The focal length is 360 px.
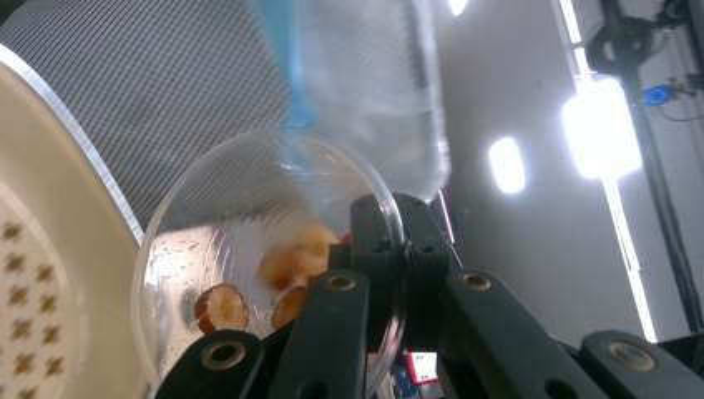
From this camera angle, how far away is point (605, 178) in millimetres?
2541

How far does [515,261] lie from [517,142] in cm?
110.4

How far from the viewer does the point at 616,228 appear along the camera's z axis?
2558 millimetres

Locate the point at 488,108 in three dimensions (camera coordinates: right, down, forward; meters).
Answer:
(1.222, -0.801, 3.199)

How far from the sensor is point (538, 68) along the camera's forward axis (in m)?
2.747

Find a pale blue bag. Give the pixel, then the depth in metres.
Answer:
[366,92], 0.177 metres

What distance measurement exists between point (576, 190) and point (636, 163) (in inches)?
16.70

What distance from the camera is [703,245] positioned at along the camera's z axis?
234.5cm

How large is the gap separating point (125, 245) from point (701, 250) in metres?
3.264

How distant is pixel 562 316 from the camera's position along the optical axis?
3.057 metres

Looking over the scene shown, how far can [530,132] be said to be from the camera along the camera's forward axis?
2.939 metres

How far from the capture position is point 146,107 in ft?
0.658

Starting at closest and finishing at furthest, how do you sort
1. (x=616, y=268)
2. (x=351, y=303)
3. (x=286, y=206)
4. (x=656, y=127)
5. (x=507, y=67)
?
(x=351, y=303) → (x=286, y=206) → (x=656, y=127) → (x=616, y=268) → (x=507, y=67)

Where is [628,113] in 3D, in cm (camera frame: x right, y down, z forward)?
(182.8, -56.2, 236.3)

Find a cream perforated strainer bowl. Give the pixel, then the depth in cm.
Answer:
(40,275), 13.5 cm

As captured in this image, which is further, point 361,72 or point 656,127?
point 656,127

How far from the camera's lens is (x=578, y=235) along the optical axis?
280.3 cm

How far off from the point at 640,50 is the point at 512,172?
1.217 metres

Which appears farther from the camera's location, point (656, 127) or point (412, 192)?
point (656, 127)
